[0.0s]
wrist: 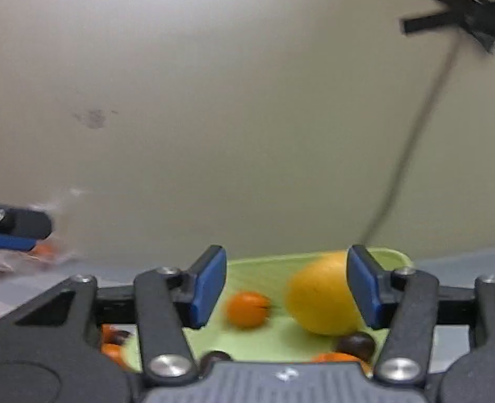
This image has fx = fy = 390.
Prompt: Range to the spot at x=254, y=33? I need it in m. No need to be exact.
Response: 0.42

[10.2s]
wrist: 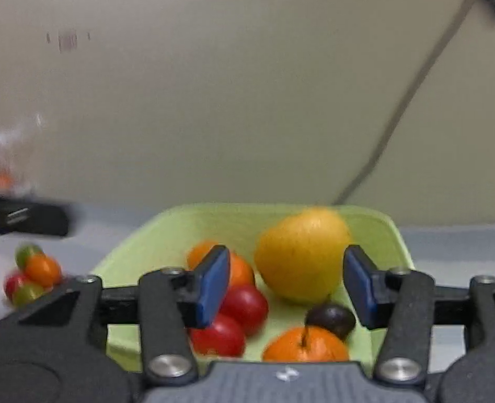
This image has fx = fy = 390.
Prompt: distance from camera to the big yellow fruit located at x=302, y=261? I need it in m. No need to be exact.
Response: 0.23

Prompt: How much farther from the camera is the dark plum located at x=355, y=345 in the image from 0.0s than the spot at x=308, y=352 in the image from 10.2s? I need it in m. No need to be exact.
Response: 0.07

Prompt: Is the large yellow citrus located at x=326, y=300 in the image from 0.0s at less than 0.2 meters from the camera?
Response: no

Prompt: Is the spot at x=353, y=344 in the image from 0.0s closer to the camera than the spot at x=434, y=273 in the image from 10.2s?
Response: yes

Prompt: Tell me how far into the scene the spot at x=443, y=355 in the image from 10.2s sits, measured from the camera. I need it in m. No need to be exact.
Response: 0.19

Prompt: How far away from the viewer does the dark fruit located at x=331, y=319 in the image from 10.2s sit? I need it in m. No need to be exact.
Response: 0.21

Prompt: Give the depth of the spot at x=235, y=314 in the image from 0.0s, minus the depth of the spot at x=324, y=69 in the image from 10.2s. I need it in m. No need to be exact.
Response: -0.05

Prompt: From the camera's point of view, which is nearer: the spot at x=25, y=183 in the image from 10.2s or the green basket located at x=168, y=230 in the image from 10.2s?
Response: green basket located at x=168, y=230 in the image from 10.2s

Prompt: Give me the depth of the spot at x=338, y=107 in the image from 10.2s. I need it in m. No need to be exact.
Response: 0.37

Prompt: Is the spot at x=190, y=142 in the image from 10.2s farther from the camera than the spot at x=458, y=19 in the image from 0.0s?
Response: yes

